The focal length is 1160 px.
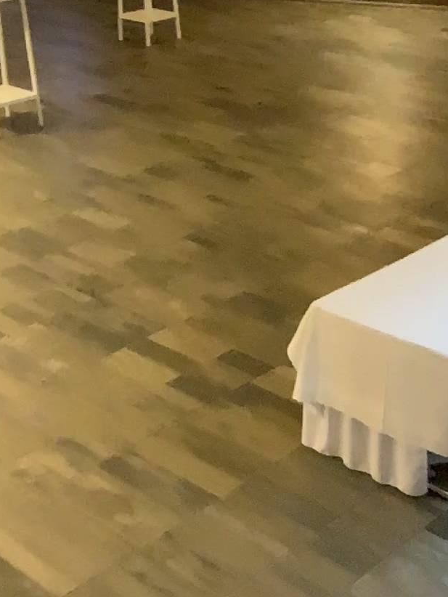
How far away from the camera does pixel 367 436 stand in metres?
4.97

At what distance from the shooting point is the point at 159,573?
453cm

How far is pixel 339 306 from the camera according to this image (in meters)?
4.97

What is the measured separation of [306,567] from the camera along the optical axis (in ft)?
14.9

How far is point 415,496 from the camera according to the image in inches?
193
